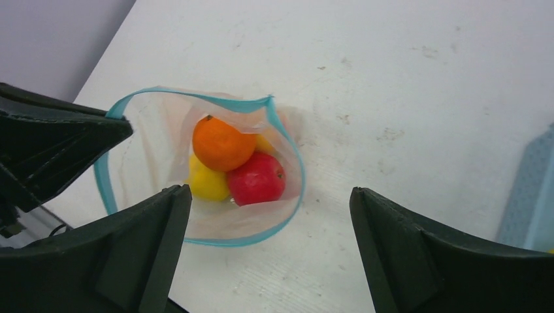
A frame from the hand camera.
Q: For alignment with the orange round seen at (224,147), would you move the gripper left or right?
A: For the orange round seen at (224,147), it's left.
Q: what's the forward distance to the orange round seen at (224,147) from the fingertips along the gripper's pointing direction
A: Estimated 129mm.
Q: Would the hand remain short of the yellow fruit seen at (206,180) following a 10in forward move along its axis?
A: no
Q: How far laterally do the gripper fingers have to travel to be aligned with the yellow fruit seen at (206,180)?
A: 87mm to the left, more or less.
